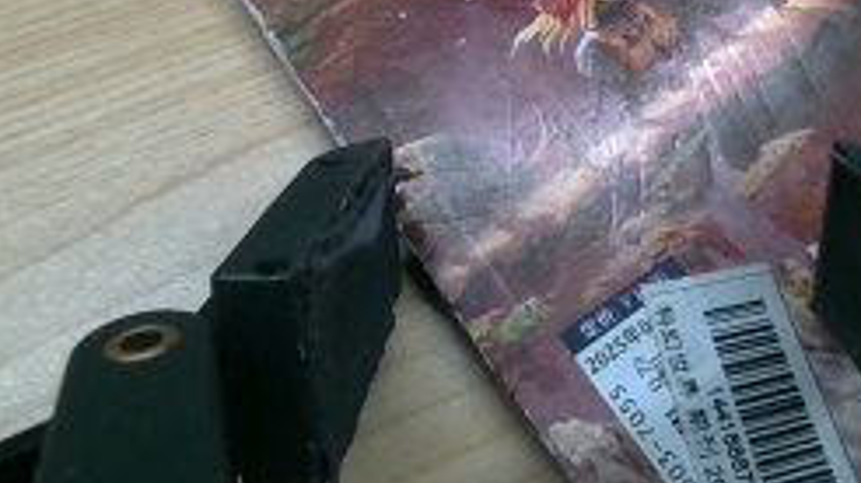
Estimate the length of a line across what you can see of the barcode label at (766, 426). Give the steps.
Real size ≈ 1.7 cm
Opposite edges: (691, 449), (825, 409)
Size in the image = √((825 − 691)² + (449 − 409)²) = 140 px
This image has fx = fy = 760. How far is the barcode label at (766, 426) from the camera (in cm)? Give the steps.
Distance from the camera = focal length × real size ÷ size in the image = 760 × 1.7 ÷ 140 = 9.2 cm
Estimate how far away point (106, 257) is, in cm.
10.5
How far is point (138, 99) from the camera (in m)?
0.116
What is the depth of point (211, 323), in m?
0.067
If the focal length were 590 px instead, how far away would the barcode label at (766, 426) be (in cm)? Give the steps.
Distance from the camera = focal length × real size ÷ size in the image = 590 × 1.7 ÷ 140 = 7.2 cm
